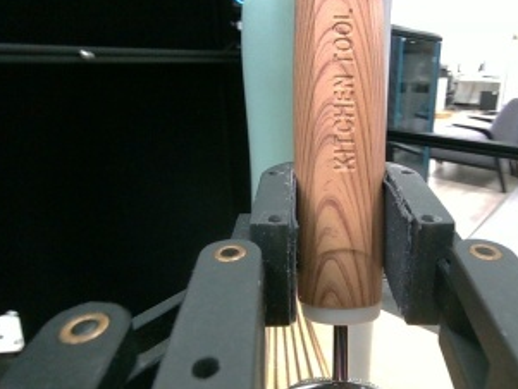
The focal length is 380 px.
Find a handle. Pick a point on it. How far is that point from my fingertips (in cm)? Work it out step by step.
Where the fingertips would meet: pixel (344, 205), depth ~ 11.2 cm
Handle: pixel (339, 150), depth ~ 9.3 cm
Ahead = object depth - fingertip depth = 9.3 - 11.2 = -1.9 cm
Right of the fingertips ~ -0.3 cm
Down from the fingertips ~ -1.5 cm
Distance = sqrt(ahead**2 + right**2 + down**2) = sqrt((-1.9)**2 + (-0.3)**2 + (-1.5)**2) = 2.4 cm
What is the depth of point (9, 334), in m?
0.312
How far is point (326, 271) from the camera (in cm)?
9.2
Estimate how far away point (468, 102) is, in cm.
466.8
